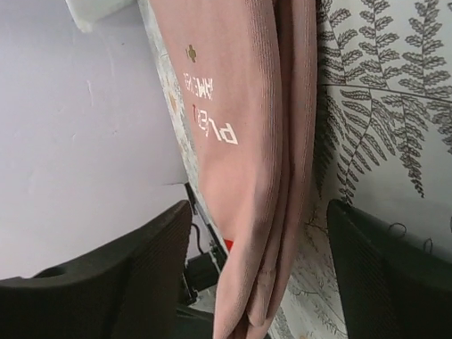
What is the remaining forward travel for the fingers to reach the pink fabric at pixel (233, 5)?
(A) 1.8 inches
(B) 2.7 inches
A
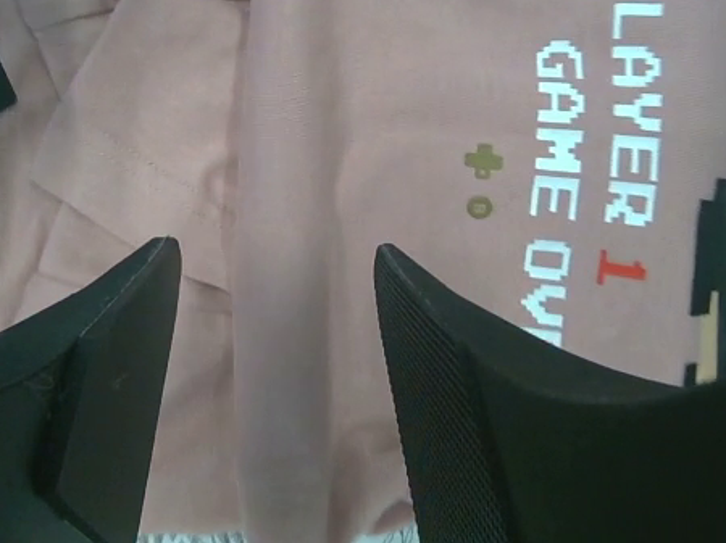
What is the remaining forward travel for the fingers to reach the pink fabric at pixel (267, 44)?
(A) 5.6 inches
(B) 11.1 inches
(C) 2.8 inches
C
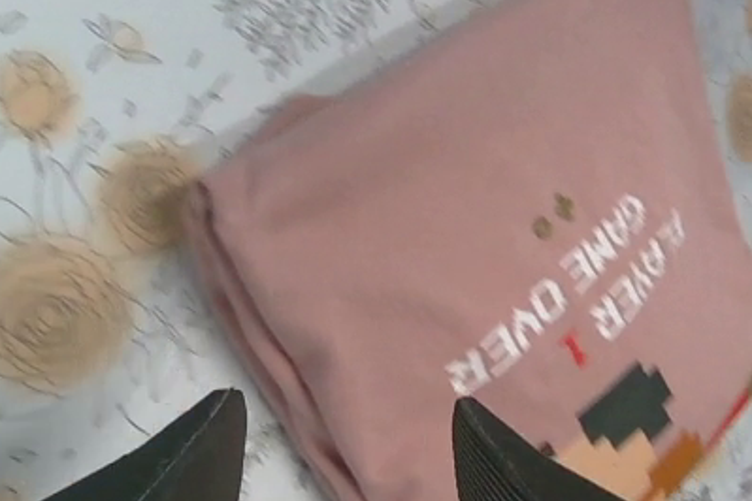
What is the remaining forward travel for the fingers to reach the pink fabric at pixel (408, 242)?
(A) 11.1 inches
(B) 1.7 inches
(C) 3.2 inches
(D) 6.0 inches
C
